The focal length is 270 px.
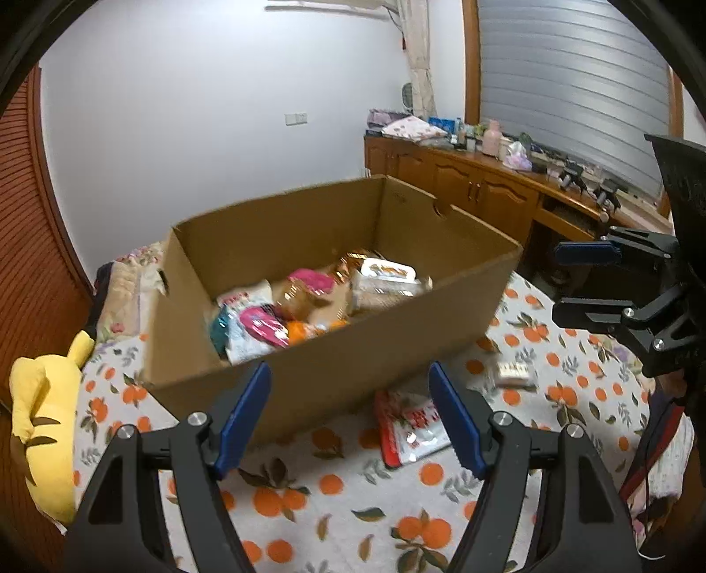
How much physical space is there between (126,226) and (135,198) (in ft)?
0.75

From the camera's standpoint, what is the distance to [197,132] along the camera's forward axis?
1384 mm

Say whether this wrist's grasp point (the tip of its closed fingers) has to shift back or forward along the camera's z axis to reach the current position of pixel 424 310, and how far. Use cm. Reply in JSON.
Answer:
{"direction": "forward", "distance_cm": 4.6}

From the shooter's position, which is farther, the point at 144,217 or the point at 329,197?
the point at 144,217

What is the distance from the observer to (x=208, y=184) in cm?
164.7

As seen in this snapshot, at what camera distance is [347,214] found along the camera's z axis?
0.38 metres

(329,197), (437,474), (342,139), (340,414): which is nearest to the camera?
(437,474)

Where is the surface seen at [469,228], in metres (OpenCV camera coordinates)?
(0.124, -0.068, 0.262)

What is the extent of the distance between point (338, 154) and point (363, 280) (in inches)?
81.10

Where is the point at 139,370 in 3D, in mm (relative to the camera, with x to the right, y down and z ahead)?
(-261, 96, 248)

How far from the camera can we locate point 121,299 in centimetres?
64.1

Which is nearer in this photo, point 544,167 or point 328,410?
point 328,410

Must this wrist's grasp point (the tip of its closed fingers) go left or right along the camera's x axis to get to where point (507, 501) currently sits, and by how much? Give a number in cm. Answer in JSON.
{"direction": "right", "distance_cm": 3.8}

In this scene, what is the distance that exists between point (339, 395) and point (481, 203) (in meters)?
1.47

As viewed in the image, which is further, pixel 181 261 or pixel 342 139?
pixel 342 139

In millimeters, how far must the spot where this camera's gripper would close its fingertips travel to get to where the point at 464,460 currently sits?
74

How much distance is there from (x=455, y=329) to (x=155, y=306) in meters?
0.24

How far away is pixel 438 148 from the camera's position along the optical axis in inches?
58.83

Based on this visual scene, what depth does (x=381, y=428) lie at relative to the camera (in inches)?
7.89

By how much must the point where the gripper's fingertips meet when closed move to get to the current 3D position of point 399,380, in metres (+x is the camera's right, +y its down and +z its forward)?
(0.043, 0.045, 0.104)

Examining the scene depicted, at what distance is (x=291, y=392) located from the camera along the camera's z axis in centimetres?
16.2

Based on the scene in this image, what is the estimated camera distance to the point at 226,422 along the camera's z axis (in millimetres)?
72

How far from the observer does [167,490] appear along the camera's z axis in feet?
0.48

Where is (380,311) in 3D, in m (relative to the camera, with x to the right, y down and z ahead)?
(0.016, 0.011, 0.152)

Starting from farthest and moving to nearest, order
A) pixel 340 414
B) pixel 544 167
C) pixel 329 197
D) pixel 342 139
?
pixel 342 139
pixel 544 167
pixel 329 197
pixel 340 414

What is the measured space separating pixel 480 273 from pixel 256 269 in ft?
0.92

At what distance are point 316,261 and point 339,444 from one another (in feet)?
0.86
